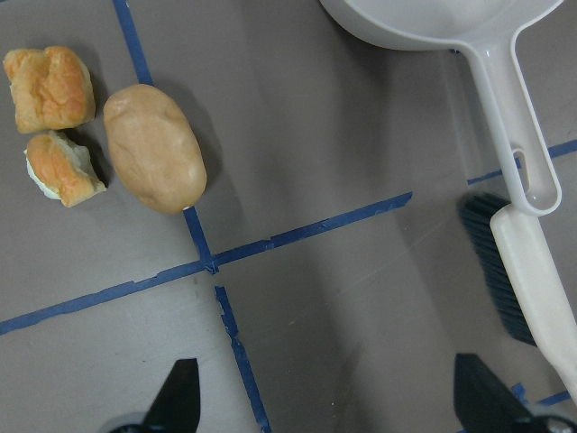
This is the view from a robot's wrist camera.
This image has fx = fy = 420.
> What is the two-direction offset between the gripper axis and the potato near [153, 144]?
left: 0.104 m, up: 0.092 m
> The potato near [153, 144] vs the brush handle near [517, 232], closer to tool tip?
potato
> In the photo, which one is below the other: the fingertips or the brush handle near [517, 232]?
the fingertips
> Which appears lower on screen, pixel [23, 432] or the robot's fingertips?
pixel [23, 432]
